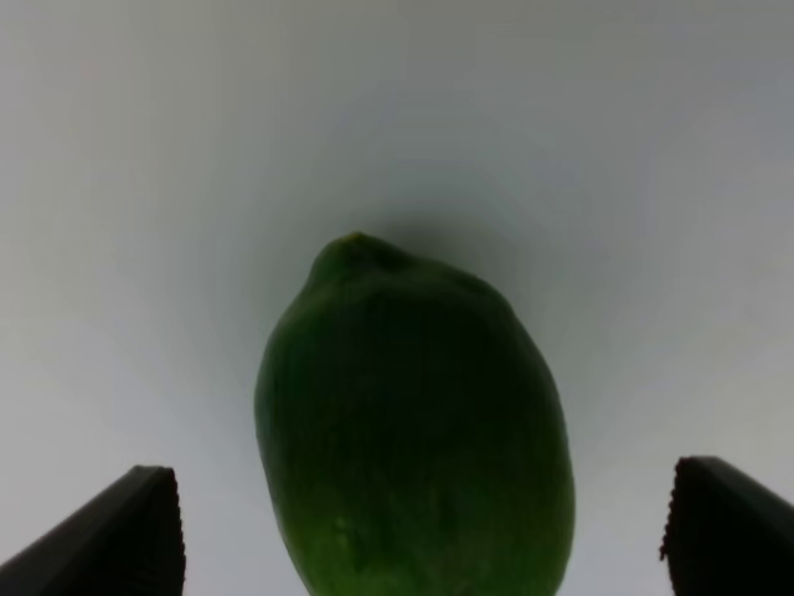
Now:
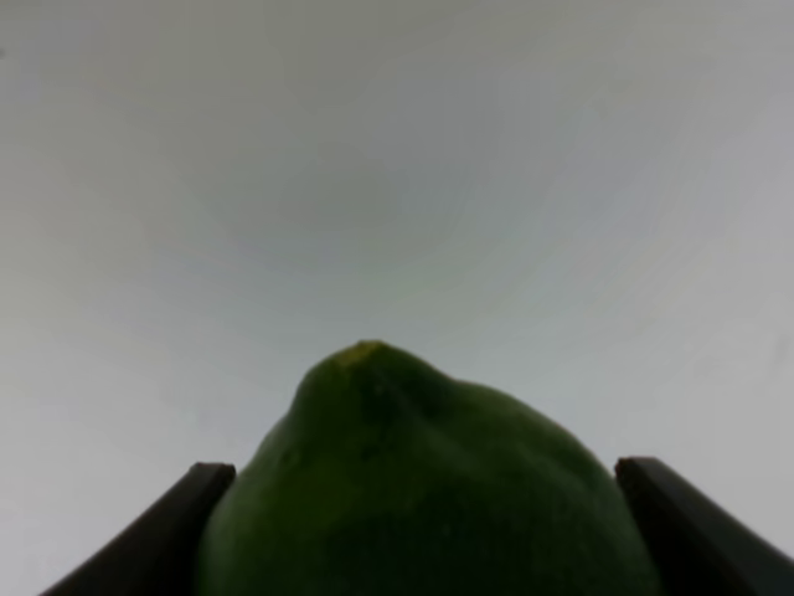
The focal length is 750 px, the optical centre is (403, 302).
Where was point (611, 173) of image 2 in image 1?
out of view
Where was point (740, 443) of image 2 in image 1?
out of view
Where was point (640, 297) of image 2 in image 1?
out of view
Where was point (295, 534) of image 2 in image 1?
on the gripper
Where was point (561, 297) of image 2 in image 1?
out of view
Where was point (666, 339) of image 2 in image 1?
out of view
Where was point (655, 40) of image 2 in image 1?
out of view
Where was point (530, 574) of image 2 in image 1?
on the gripper
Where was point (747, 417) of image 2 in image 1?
out of view
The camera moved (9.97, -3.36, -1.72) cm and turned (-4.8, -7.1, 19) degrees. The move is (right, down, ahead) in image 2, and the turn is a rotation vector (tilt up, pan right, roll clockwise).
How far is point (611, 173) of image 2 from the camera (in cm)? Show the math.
In image 1: out of view, so can't triangulate
Estimated depth ≈ 17.6 cm
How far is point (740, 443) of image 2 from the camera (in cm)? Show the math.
In image 1: out of view, so can't triangulate
Estimated depth ≈ 19.6 cm
